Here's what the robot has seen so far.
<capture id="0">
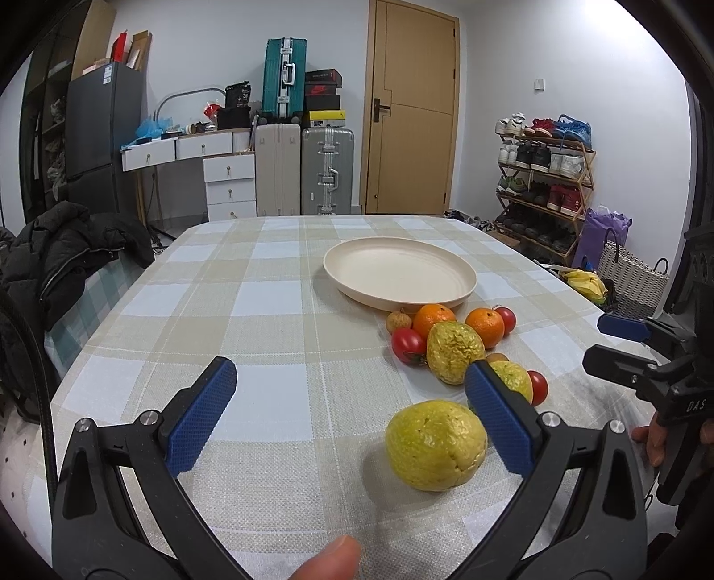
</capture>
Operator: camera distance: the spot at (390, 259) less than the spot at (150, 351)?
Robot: No.
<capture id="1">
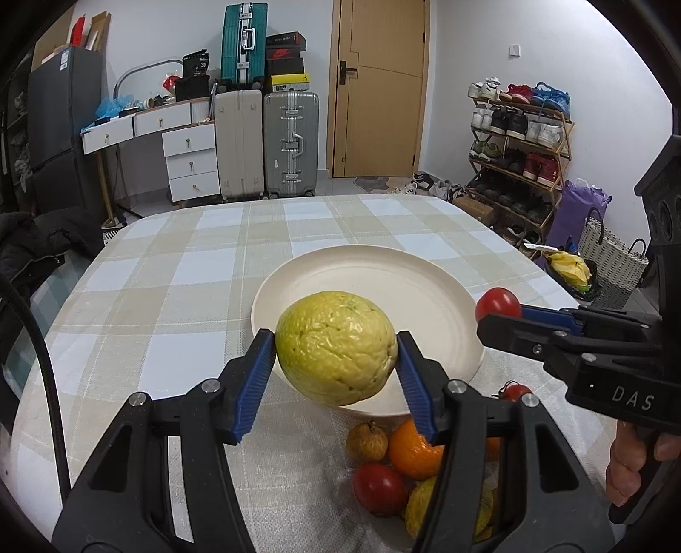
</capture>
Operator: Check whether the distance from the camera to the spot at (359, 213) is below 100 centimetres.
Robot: Yes.
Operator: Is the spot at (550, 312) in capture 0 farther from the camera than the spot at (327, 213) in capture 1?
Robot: No.
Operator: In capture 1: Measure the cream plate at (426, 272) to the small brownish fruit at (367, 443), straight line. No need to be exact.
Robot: 23 centimetres.
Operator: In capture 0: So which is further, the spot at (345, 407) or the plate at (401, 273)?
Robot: The plate at (401, 273).
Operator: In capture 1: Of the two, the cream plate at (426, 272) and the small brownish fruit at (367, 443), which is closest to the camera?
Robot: The small brownish fruit.
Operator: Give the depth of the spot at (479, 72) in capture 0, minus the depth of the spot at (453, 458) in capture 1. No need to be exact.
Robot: 204 centimetres.
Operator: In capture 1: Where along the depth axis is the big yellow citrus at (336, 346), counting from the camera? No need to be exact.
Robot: 10 centimetres.
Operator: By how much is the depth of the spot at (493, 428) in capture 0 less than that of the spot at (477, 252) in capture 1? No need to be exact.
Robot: 34 centimetres.
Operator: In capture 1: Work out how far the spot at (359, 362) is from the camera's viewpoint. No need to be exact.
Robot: 9 centimetres.
